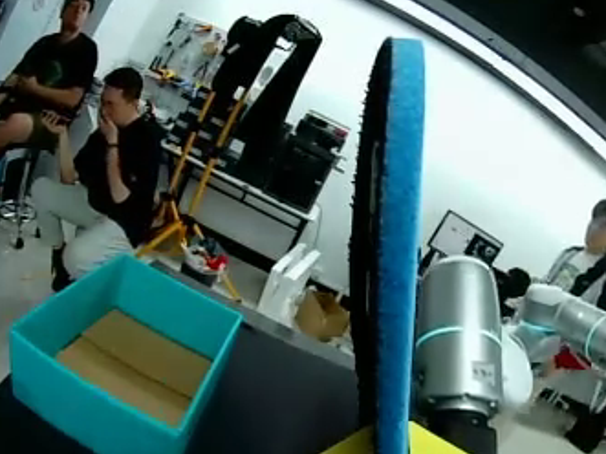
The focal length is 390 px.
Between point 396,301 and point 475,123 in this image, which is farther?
point 475,123

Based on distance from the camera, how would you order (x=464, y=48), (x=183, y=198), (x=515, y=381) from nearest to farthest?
1. (x=515, y=381)
2. (x=464, y=48)
3. (x=183, y=198)

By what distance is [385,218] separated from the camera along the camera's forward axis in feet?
0.22

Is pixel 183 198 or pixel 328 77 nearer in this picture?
pixel 328 77

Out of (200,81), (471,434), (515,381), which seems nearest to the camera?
(471,434)

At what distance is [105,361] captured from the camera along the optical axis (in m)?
0.64

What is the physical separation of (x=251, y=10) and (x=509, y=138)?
2.53 meters

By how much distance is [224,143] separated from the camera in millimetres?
2436

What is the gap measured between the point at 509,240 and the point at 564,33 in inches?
75.97

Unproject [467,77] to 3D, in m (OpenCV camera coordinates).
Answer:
(1.319, -1.318, 2.916)

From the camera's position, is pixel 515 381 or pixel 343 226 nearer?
pixel 515 381

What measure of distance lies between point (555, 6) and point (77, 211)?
3519mm

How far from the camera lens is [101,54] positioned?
112.95 inches

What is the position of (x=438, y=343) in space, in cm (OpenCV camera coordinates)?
(13.8, 12.0, 36.9)

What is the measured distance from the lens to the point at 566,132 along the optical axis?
287.2cm

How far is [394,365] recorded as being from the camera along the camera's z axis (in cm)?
7.1

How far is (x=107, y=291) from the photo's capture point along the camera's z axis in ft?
2.42

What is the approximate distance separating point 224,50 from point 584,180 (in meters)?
3.28

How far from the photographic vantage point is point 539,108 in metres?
2.88

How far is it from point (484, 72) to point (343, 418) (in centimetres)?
309.7

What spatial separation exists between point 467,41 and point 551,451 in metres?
3.47

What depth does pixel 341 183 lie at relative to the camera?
3.18 m

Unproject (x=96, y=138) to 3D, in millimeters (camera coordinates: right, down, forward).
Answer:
(-1054, -460, 1707)
